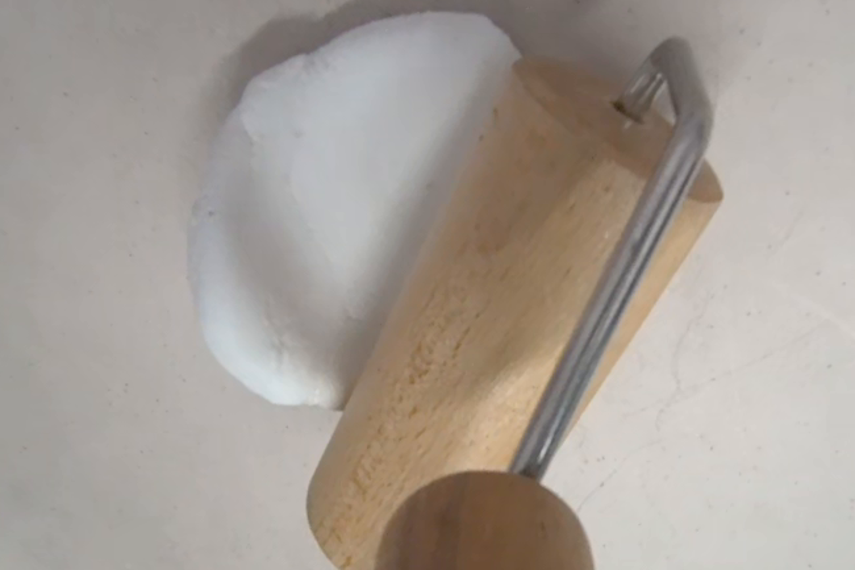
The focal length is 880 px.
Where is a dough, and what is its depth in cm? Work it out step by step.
Position in the image: (317, 203)
Edge pixels: (226, 372), (409, 14)
Apparent size = √((409 - 226)² + (372 - 14)²) = 402 px
Real size ≈ 8.6 cm
Depth = focal length · real size / apparent size = 880 · 8.6 / 402 = 18.8 cm
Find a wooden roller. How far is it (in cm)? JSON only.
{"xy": [521, 315], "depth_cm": 14.3}
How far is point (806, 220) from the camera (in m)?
0.175
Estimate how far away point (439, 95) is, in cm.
17.8
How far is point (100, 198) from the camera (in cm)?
21.4
